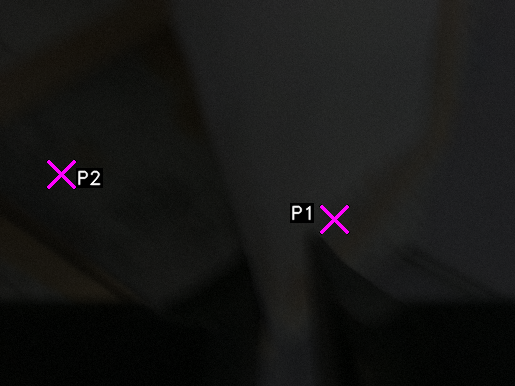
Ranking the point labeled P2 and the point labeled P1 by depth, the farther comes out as the point labeled P1.
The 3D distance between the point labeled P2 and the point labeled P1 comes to 282 millimetres.
